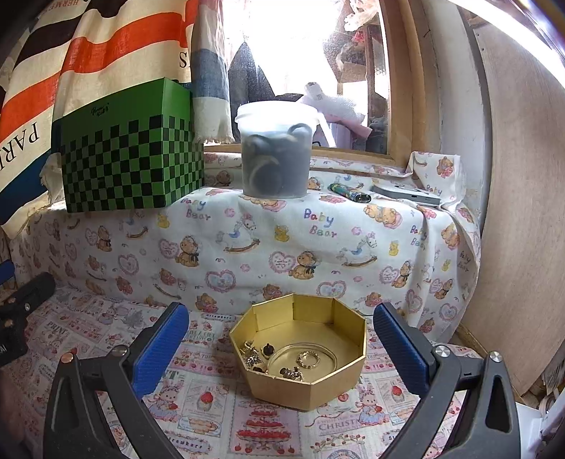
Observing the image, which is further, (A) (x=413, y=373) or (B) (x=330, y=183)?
(B) (x=330, y=183)

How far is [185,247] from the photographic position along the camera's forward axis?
23.0 centimetres

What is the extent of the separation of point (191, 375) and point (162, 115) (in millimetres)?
244

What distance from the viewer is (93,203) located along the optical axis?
0.187 metres

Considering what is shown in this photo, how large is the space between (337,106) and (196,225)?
0.337 metres

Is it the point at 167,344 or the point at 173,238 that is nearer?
the point at 167,344

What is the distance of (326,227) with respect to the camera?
8.71 inches

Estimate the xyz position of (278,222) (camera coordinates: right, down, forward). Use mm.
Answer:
(-4, -7, 222)

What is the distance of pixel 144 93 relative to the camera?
15.3cm

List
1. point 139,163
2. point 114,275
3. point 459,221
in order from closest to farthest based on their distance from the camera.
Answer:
point 139,163, point 459,221, point 114,275

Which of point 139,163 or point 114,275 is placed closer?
point 139,163

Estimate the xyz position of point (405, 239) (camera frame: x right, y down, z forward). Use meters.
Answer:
(0.145, 0.010, 0.232)

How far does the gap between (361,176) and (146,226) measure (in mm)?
305

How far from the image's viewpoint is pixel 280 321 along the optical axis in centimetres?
24.3

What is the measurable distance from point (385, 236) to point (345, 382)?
15.6 centimetres

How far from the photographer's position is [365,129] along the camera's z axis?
399 mm

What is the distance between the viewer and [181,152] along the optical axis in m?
0.219

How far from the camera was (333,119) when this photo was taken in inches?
14.96

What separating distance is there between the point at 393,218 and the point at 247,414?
0.240 metres

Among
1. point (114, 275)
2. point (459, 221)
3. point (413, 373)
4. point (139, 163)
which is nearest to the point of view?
point (413, 373)

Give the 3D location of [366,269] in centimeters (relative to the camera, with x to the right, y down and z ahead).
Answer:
(9.7, 4.5, 24.0)

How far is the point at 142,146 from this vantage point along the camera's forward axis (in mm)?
172

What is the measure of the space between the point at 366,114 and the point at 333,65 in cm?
33.0
